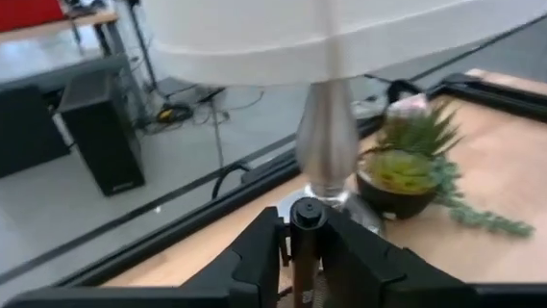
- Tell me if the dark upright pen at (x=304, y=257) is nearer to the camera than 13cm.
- yes
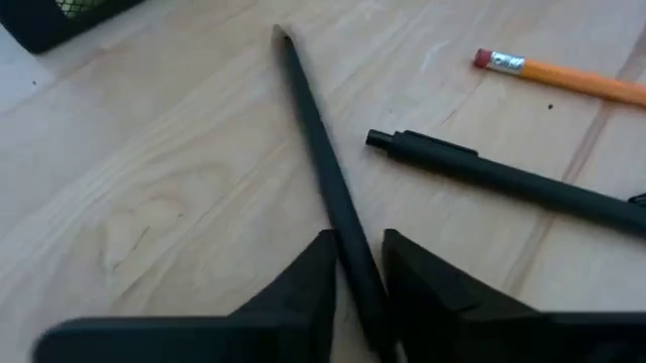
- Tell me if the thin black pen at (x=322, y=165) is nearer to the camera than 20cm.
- yes
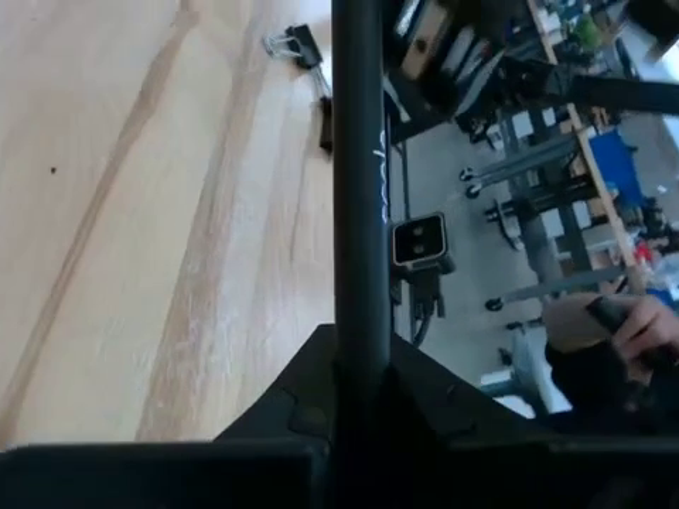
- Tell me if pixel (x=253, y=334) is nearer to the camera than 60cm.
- yes
